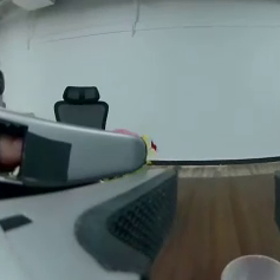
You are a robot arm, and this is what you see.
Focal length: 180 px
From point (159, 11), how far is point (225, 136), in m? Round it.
I get 2.23 m.
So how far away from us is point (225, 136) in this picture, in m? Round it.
Looks like 2.38 m.
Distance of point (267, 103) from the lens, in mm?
Around 2008 mm.
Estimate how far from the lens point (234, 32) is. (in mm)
Around 1980 mm.
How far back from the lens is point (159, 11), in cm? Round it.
Roughly 239 cm from the viewpoint.
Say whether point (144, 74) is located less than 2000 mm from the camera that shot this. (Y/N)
N
